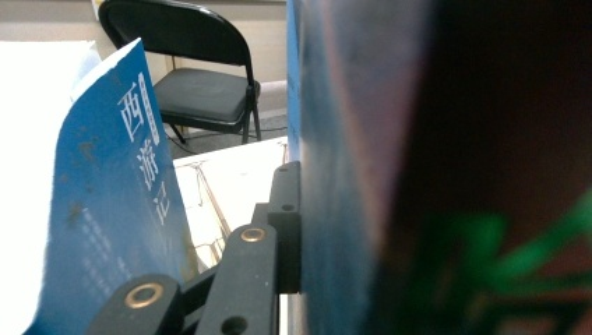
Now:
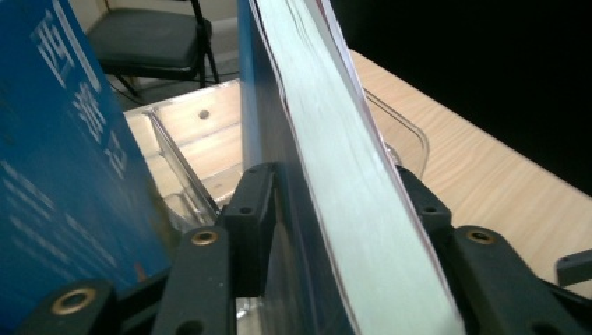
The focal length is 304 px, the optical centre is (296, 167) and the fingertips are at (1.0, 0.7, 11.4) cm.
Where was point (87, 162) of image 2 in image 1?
[139, 209]
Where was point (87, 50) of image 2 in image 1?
[155, 111]
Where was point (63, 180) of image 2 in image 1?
[117, 227]
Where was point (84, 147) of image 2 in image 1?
[139, 195]
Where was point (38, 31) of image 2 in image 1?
[124, 99]
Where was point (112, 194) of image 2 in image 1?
[153, 240]
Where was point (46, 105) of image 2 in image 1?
[117, 159]
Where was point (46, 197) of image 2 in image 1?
[107, 241]
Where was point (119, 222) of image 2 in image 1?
[155, 267]
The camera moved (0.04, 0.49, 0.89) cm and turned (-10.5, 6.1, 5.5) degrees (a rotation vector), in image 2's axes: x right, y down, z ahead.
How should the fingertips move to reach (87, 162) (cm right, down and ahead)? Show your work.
Match in image 1: (139, 209)
Lens distortion: small, but there's too little parallax to triangulate reliably
Depth by eye ≈ 13.6 cm
Right of the camera ≈ -9.5 cm
Down from the camera ≈ -0.2 cm
Offset = (right, down, depth) - fingertips = (-9.5, -0.2, 13.6) - (1.0, 0.7, 11.4) = (-10.5, -0.9, 2.2) cm
Is that point where the fingertips would close? no
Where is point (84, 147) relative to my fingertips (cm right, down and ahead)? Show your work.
Match in image 1: (139, 195)
Lens distortion: small
Without the rotation = (139, 195) rotated by (10.5, -6.1, -5.5) degrees = (97, 157)
Parallax in x = 97 - 84 = 13 px
Pixels from centre = 97 - 296 = -199 px
Depth = (focal length * move right - pixels from centre * move ahead) / parallax = (304 * 0.04 - (-199) * 0.89) / 13 = (12.16 - (-177.11)) / 13 = 189.27 / 13 = 14.6 cm
Right of the camera = (x - centre x) * depth / focal length = (84 - 296) * 14.6 / 304 = -10.2 cm
Down from the camera = (y - centre y) * depth / focal length = (147 - 167) * 14.6 / 304 = -1.0 cm
Offset = (right, down, depth) - fingertips = (-10.2, -1.0, 14.6) - (1.0, 0.7, 11.4) = (-11.2, -1.7, 3.2) cm
Is that point where the fingertips would close? no
